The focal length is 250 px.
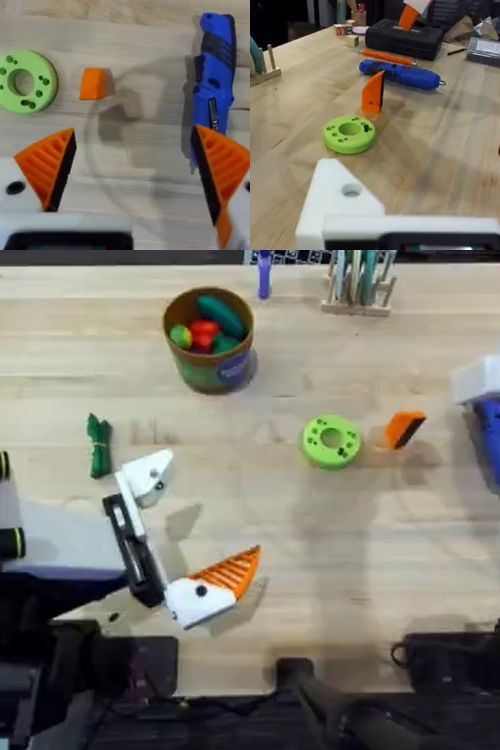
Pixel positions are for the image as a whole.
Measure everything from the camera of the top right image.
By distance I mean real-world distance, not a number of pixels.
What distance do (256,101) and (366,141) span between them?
0.27m

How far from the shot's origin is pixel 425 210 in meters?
0.33

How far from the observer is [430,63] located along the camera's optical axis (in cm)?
76.1

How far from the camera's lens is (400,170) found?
15.36 inches

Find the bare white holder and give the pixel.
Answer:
(346, 203)

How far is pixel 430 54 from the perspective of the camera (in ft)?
2.49

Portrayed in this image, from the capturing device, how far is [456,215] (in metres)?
0.33

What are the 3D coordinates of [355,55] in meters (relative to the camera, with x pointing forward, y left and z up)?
(0.770, 0.059, 0.211)

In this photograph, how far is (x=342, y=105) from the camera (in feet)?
1.75

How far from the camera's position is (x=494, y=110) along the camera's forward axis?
559mm

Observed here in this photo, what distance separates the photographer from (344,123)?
1.468ft

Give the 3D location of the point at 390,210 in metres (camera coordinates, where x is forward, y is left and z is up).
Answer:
(0.331, -0.020, -0.112)

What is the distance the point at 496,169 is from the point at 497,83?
352 millimetres

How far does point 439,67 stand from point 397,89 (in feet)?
0.67

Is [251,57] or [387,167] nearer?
[387,167]

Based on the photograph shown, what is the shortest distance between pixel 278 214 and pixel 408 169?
0.19 m

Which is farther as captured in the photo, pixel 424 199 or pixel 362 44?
pixel 362 44

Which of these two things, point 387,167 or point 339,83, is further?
point 339,83
